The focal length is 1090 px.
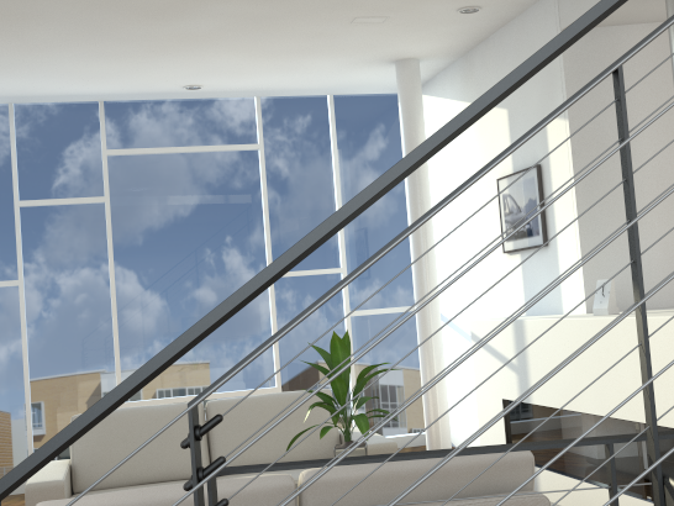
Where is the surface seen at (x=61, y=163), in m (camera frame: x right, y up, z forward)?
(-1.74, 0.57, 7.03)

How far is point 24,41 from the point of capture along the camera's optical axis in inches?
216

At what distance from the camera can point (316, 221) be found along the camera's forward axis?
24.2 feet

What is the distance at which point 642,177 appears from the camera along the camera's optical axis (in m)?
5.09

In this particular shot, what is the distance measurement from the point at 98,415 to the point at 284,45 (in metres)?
5.18

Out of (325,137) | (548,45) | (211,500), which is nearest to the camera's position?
(548,45)

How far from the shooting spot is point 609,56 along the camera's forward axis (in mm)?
5127

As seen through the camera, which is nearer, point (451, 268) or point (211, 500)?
point (211, 500)

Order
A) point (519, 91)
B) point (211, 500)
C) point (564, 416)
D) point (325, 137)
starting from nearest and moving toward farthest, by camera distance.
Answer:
point (211, 500) → point (564, 416) → point (519, 91) → point (325, 137)

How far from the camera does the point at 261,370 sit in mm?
7215

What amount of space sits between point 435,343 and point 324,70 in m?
1.78

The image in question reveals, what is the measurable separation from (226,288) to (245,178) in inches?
29.0

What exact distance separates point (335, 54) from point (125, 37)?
1257 millimetres

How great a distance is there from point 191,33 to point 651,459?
4.26 metres

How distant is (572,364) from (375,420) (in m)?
2.98

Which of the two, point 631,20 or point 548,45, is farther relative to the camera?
point 631,20

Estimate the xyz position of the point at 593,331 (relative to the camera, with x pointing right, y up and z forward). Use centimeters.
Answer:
(102, -31, 433)

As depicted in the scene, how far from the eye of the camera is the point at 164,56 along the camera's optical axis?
19.7 feet

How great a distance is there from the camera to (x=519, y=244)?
19.0 ft

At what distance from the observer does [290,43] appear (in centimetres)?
590

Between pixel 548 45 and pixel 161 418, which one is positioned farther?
pixel 161 418

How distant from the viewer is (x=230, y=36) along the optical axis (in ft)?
18.6

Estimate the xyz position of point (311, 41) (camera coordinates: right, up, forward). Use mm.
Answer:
(-135, 1140, 5881)
